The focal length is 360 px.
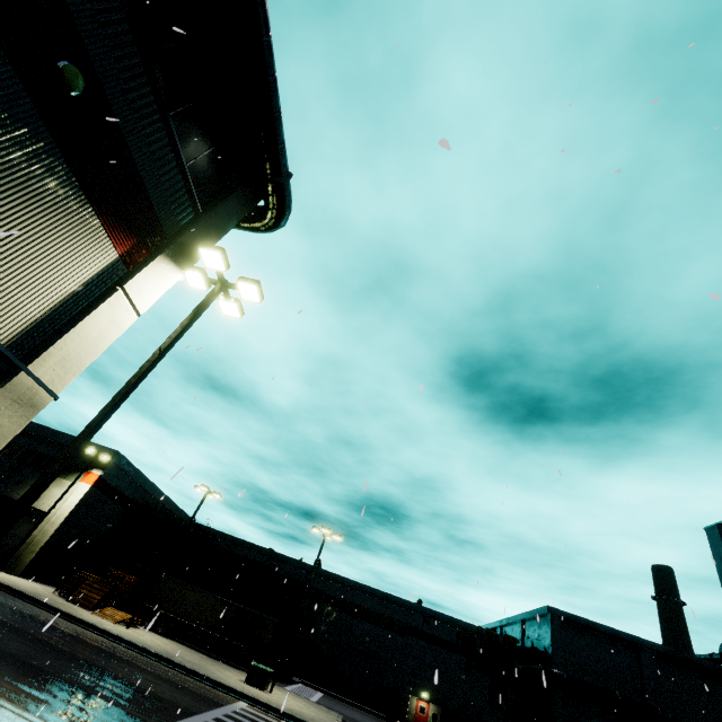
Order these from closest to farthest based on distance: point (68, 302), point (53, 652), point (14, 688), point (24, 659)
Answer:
1. point (68, 302)
2. point (14, 688)
3. point (24, 659)
4. point (53, 652)

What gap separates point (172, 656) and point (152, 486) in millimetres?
22739

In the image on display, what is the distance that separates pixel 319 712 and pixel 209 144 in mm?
31417

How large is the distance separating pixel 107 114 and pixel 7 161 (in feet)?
7.39

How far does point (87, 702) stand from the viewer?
10352mm

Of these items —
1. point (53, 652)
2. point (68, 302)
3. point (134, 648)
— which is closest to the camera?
point (68, 302)

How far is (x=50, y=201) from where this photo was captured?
21.5 ft

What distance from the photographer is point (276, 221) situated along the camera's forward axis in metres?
12.8

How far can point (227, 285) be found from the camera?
10578 mm

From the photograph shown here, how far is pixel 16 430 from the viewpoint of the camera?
22.1ft

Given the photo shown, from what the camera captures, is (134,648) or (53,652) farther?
(134,648)

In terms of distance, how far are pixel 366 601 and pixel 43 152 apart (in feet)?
172

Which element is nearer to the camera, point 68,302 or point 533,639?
point 68,302

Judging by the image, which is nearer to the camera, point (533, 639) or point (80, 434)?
point (80, 434)

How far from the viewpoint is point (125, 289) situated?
829 centimetres

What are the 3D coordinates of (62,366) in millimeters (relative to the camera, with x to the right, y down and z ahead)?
(-6031, 103, 7297)

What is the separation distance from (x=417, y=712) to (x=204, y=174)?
175ft

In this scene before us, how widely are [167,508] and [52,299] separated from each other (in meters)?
45.1

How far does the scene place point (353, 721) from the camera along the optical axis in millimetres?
27656

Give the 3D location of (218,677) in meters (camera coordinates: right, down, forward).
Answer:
(-8.15, 18.08, 20.62)

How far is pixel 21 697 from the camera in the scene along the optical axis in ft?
29.4

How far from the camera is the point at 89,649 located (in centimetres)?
1642

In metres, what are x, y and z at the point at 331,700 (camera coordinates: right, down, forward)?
(-2.94, 33.34, 35.50)
